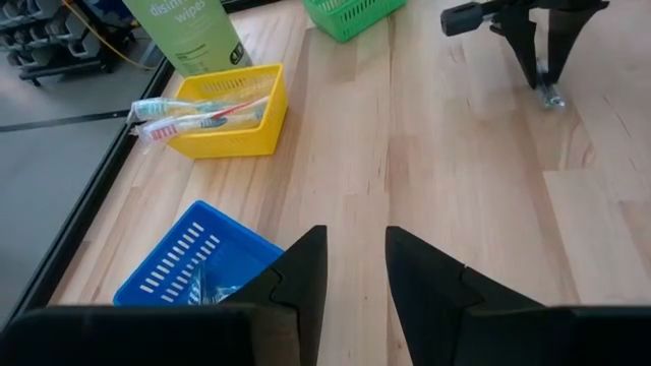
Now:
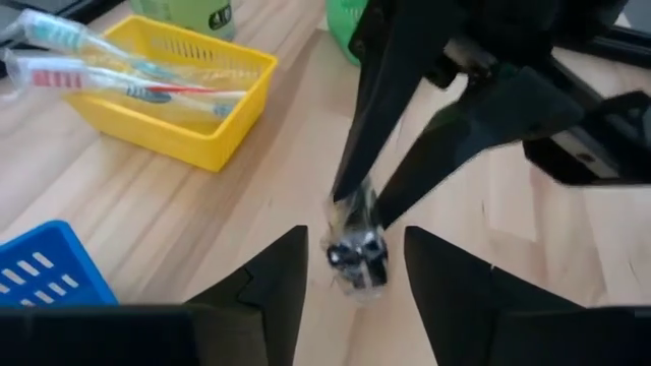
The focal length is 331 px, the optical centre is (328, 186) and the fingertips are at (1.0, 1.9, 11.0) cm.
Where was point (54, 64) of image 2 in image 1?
[159, 124]
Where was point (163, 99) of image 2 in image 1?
[222, 121]
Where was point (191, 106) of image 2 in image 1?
[241, 119]
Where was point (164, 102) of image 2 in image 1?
[223, 123]
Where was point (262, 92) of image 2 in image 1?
[280, 89]
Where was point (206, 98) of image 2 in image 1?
[248, 109]
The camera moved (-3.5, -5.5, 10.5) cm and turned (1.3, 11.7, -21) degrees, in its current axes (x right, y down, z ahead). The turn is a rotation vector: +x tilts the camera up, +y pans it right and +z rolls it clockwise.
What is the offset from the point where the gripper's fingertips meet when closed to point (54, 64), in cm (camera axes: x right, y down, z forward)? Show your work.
Same point in image 1: (159, 124)
Lens distortion: small
With the camera's turn undone = (159, 124) rotated by (-1.3, -11.7, 21) degrees = (104, 48)
Parallax in x = 104 - 54 = 50 px
Pixels from centre = 104 - 328 = -224 px
Depth = (focal length · move right - pixels from centre · move ahead) / parallax = (331 · (-3.5) - (-224) · 10.5) / 50 = (-1158.5 - (-2352)) / 50 = 1193.5 / 50 = 23.9 cm
Right of the camera ≈ -20.1 cm
Down from the camera ≈ -8.9 cm
From the fingertips = (right, down, depth) - fingertips = (-20.1, -8.9, 23.9) - (1.0, 1.9, 11.0) = (-21.1, -10.8, 12.9) cm
Would the fingertips close on that exact spot? no
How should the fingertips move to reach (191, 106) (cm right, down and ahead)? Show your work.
Same point in image 1: (241, 119)
Lens distortion: small
With the camera's turn undone = (241, 119) rotated by (-1.3, -11.7, 21) degrees = (197, 81)
Parallax in y = 81 - 106 = -25 px
Pixels from centre = 81 - 186 = -105 px
Depth = (focal length · move down - pixels from centre · move ahead) / parallax = (331 · (-5.5) - (-105) · 10.5) / (-25) = (-1820.5 - (-1102.5)) / (-25) = -718 / (-25) = 28.7 cm
Right of the camera = (x - centre x) · depth / focal length = (191 - 328) · 28.7 / 331 = -11.9 cm
Down from the camera = (y - centre y) · depth / focal length = (106 - 186) · 28.7 / 331 = -6.9 cm
From the fingertips = (right, down, depth) - fingertips = (-11.9, -6.9, 28.7) - (1.0, 1.9, 11.0) = (-12.9, -8.8, 17.7) cm
Would the fingertips close on that exact spot? no
